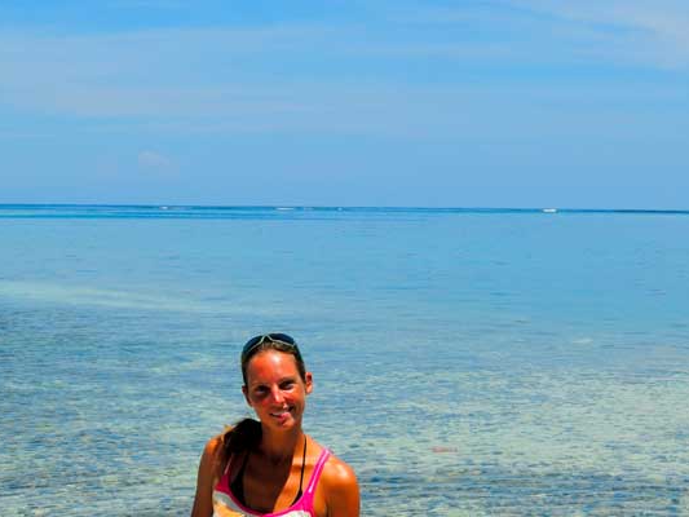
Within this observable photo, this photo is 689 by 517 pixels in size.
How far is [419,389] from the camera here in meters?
13.3

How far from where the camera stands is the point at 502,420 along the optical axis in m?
11.4

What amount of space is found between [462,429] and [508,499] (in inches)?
94.2

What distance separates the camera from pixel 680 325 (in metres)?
20.5

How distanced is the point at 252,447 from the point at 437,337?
14.3 meters

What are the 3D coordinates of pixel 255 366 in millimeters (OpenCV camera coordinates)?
(-297, 364, 3933)

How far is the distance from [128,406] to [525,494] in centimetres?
506

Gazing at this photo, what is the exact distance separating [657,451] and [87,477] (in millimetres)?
4805

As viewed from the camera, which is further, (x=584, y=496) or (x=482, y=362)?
(x=482, y=362)

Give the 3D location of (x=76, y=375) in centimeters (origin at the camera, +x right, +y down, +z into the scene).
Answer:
(-321, 141, 1430)

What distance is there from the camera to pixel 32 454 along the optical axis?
10.0 m

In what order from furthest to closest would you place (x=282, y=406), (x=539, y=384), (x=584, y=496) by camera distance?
(x=539, y=384) → (x=584, y=496) → (x=282, y=406)

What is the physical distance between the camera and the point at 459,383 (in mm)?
13744

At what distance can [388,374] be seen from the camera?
14458 millimetres

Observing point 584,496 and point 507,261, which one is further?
point 507,261

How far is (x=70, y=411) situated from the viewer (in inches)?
470

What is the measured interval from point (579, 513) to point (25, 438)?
515cm

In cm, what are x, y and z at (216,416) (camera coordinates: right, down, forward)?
(-128, 160, 1179)

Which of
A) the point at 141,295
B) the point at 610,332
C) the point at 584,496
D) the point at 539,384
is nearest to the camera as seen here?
the point at 584,496

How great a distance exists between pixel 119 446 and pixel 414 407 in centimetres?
321

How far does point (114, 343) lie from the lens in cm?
1765

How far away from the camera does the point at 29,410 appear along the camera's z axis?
39.3 ft

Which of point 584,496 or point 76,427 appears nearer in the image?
point 584,496
